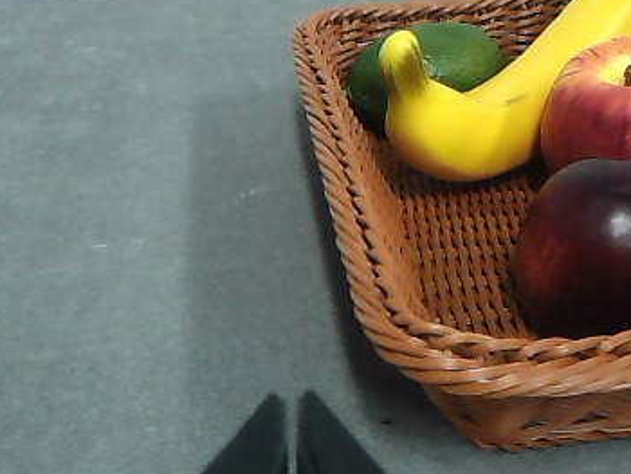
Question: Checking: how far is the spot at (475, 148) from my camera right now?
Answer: 35.1 centimeters

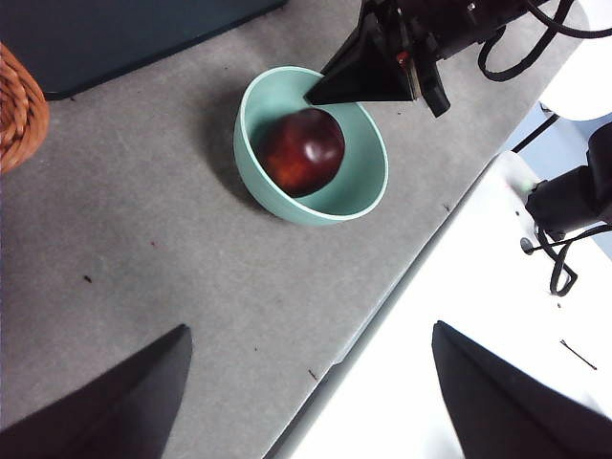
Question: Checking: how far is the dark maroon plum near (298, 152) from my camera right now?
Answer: 29.3 centimeters

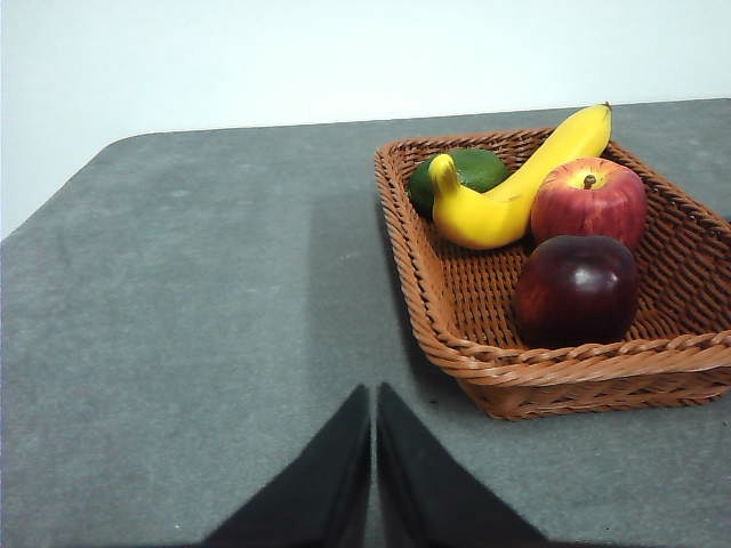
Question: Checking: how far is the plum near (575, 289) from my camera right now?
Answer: 25.8 centimeters

